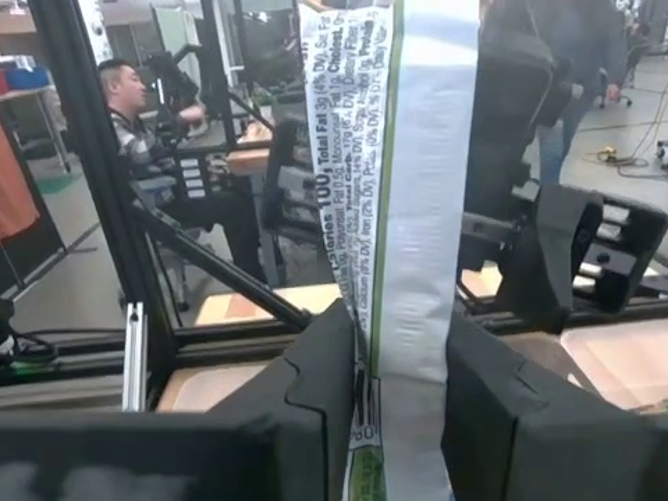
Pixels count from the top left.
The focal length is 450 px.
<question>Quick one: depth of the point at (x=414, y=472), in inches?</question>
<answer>3.6 in</answer>
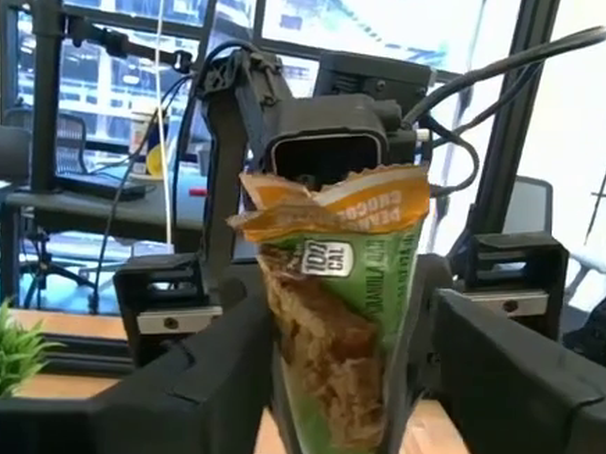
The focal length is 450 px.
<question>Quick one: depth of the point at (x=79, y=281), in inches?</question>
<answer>105.1 in</answer>
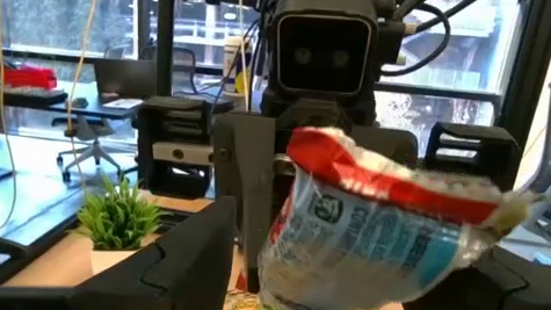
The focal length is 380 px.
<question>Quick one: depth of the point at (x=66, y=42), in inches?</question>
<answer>137.6 in</answer>
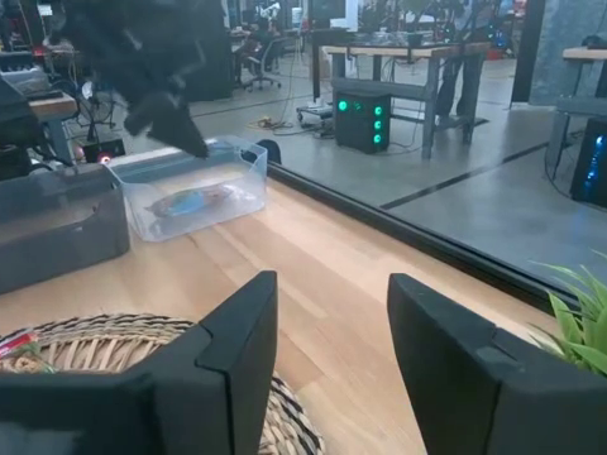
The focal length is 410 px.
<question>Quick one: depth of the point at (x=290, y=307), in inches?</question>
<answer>14.6 in</answer>
